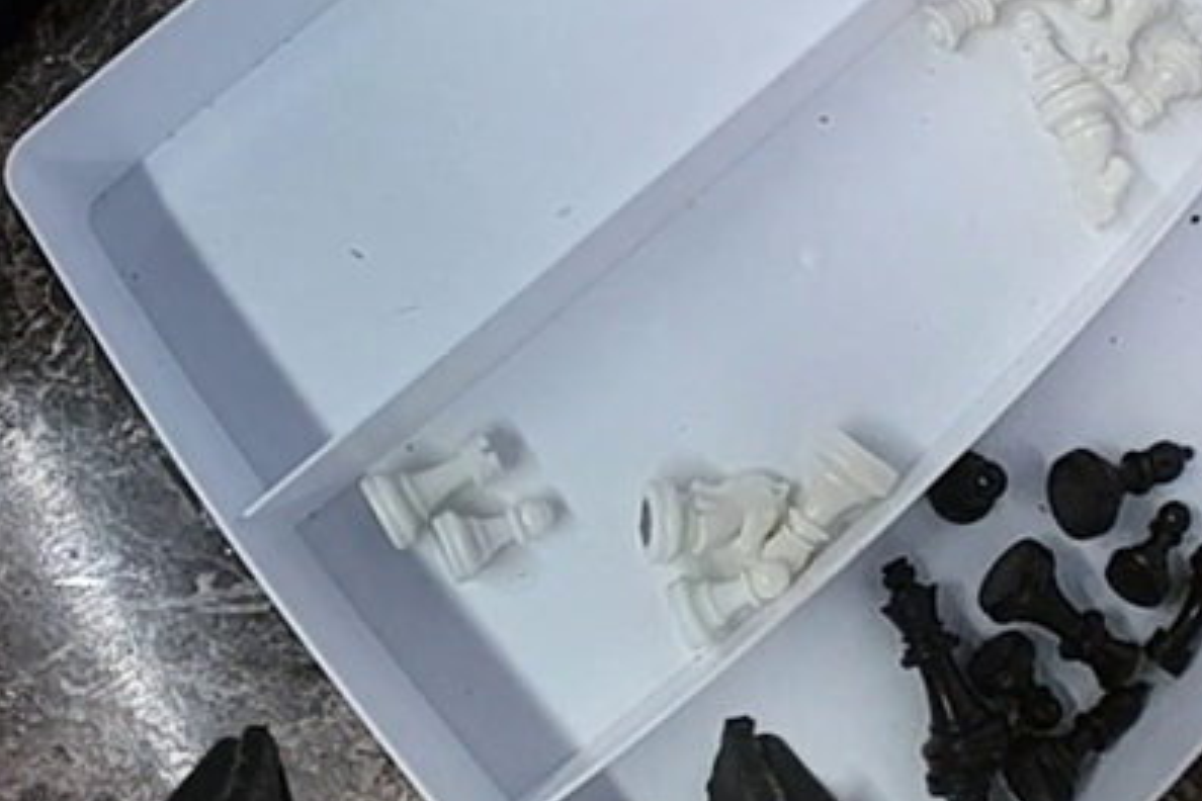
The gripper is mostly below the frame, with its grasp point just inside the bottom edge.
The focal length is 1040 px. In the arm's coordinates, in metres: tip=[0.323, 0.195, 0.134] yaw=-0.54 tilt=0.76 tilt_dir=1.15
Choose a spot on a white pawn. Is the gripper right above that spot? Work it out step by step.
White pawn: at (405, 499)
Spot straight below the gripper: (565, 675)
Gap right in the image ~ -0.032 m
Gap up in the image ~ 0.037 m
Image right, in the arm's axes = (cos(yaw), sin(yaw)) = (cos(-0.54), sin(-0.54)) = (0.858, -0.514)
Image up, in the arm's axes = (-sin(yaw), cos(yaw)) = (0.514, 0.858)
Move = gap right * image right + gap up * image up = -0.032 * (0.858, -0.514) + 0.037 * (0.514, 0.858) = (-0.008, 0.048) m
Target = tip + move = (0.323, 0.195) + (-0.008, 0.048) = (0.315, 0.243) m
Distance to move = sqrt((-0.008)**2 + 0.048**2) = 0.049 m
Lined up (within 0.02 m)? 0.049 >= 0.02, so no
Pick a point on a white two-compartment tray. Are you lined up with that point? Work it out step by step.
White two-compartment tray: at (572, 138)
Spot straight below the gripper: (565, 675)
Gap right in the image ~ 0.004 m
Gap up in the image ~ 0.121 m
Image right, in the arm's axes = (cos(yaw), sin(yaw)) = (cos(-0.54), sin(-0.54)) = (0.858, -0.514)
Image up, in the arm's axes = (-sin(yaw), cos(yaw)) = (0.514, 0.858)
Move = gap right * image right + gap up * image up = 0.004 * (0.858, -0.514) + 0.121 * (0.514, 0.858) = (0.066, 0.102) m
Target = tip + move = (0.323, 0.195) + (0.066, 0.102) = (0.389, 0.297) m
Distance to move = sqrt(0.066**2 + 0.102**2) = 0.121 m
Lined up (within 0.02 m)? 0.121 >= 0.02, so no
